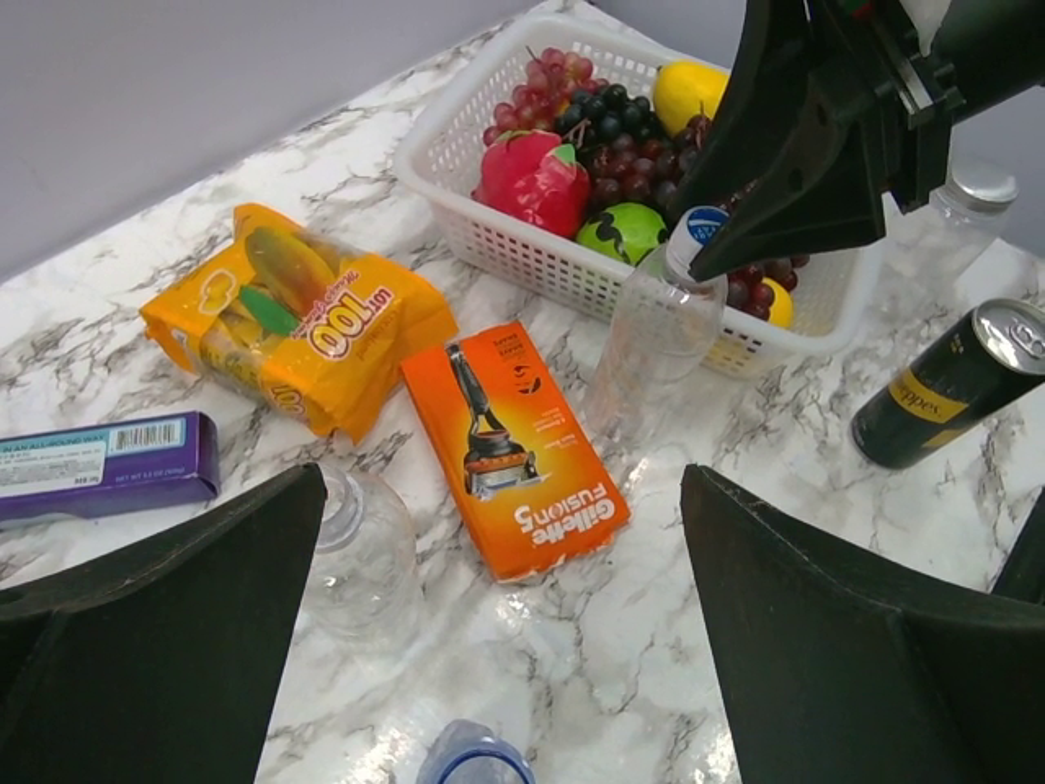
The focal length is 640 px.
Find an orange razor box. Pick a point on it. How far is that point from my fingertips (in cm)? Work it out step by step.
Where the fingertips would meet: pixel (499, 480), depth ≈ 14.9 cm
Orange razor box: pixel (539, 498), depth ≈ 42.9 cm
Ahead = object depth − fingertip depth = 42.9 − 14.9 = 28.0 cm
Right of the fingertips ≈ 1.5 cm
Down from the fingertips ≈ 4.8 cm
Straight-line distance = √(ahead² + right² + down²) = √(28.0² + 1.5² + 4.8²) = 28.4 cm
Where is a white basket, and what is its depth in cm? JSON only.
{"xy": [441, 154], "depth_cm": 50.5}
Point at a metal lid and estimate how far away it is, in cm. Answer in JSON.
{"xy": [1009, 325], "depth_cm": 37.3}
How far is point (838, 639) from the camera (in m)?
0.075
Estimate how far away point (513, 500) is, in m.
0.428
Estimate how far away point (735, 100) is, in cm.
25.4
